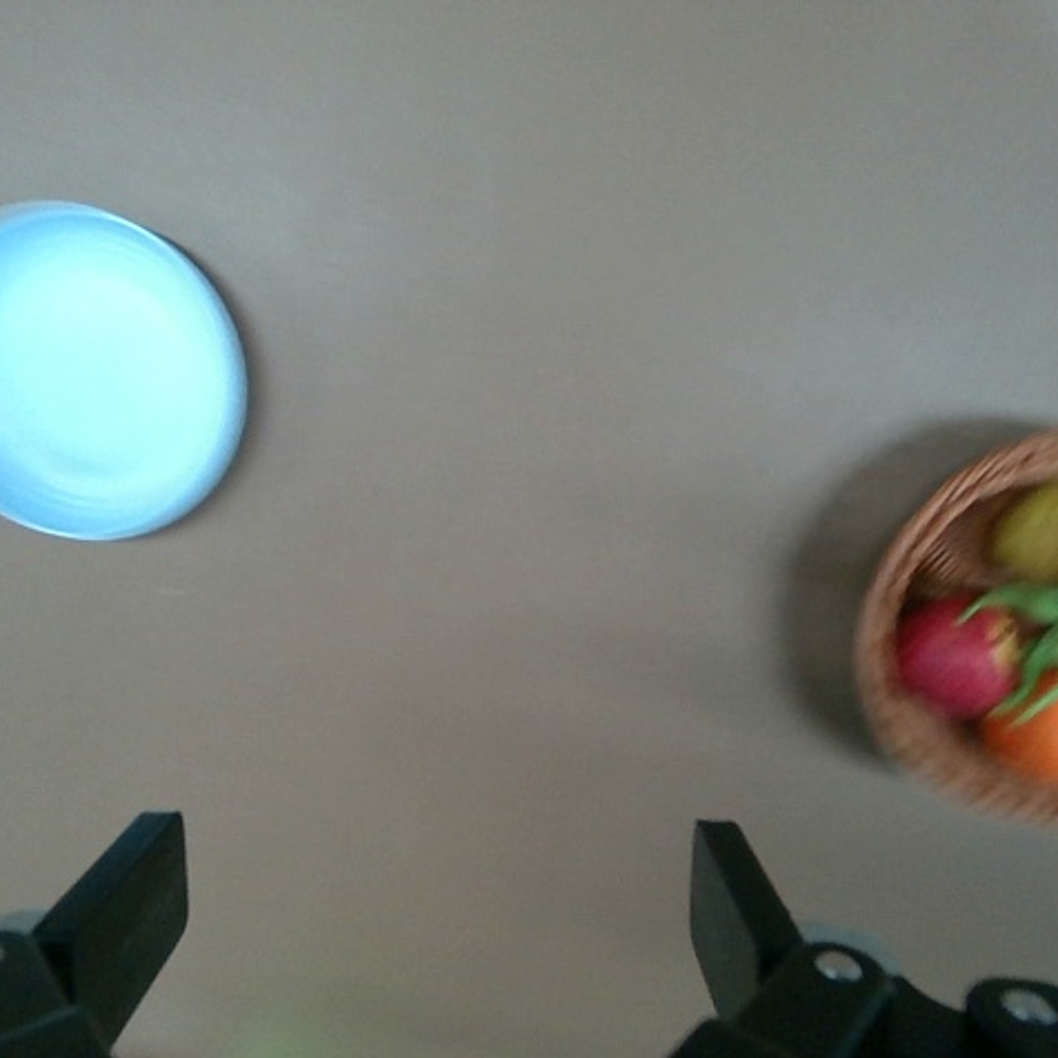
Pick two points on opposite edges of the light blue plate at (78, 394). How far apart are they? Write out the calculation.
Actual size ≈ 19.9 cm
Opposite edges: (2, 512), (143, 230)
Apparent size = sqrt((143 - 2)^2 + (512 - 230)^2) = 315 px
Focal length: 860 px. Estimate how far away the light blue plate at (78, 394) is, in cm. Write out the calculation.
Depth = focal length * actual size / apparent size = 860 * 19.9 / 315 = 54.3 cm
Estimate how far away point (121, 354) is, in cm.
53.7
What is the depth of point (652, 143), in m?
0.517
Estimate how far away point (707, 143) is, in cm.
51.7
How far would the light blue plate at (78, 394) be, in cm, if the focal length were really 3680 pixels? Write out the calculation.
Depth = focal length * actual size / apparent size = 3680 * 19.9 / 315 = 232.5 cm
